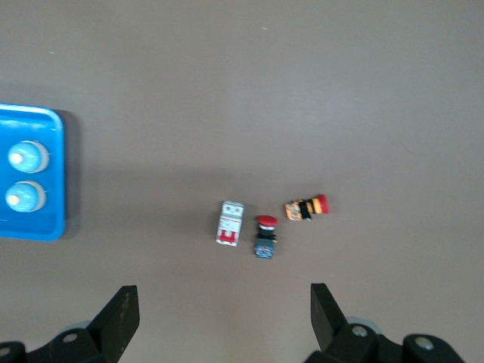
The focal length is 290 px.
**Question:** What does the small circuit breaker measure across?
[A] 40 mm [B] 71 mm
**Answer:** [A]

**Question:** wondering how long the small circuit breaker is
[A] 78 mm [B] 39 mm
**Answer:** [A]

